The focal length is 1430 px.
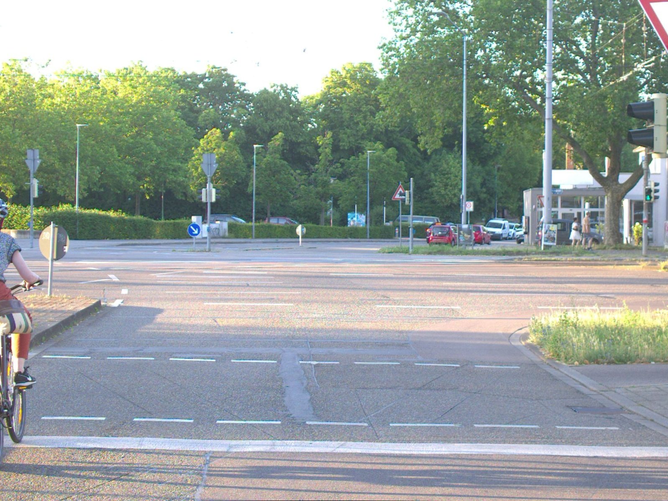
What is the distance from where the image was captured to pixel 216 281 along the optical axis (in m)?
30.9

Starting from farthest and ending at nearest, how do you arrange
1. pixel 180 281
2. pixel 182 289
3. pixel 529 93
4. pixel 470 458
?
pixel 529 93 > pixel 180 281 > pixel 182 289 > pixel 470 458

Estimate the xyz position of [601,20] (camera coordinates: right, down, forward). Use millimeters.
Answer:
(12973, -11081, 69584)

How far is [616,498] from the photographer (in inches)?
333

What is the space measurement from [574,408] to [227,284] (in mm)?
17536

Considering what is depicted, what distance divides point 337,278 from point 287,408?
66.7 ft

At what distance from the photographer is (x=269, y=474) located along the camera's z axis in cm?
920

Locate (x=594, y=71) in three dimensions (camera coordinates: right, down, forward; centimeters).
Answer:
(1332, -912, 7339)

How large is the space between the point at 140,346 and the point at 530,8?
2034 inches

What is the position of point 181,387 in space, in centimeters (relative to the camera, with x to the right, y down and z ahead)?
(-146, 130, 1370)

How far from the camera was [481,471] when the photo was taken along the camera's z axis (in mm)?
9314

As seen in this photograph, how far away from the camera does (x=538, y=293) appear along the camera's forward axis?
28.7 metres

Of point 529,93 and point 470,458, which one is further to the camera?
point 529,93

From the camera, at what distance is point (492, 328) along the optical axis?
21.5 meters

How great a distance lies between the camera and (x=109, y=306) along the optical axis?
2301 centimetres

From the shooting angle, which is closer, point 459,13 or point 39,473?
point 39,473

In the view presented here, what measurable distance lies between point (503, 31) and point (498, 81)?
11.8m

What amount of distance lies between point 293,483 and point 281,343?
30.9 feet

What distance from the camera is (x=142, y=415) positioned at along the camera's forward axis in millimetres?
11684

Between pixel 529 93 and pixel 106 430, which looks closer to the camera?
pixel 106 430

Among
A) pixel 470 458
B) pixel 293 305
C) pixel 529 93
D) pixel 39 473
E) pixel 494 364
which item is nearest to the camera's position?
pixel 39 473

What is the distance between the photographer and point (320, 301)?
1020 inches

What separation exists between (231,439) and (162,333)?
882 centimetres
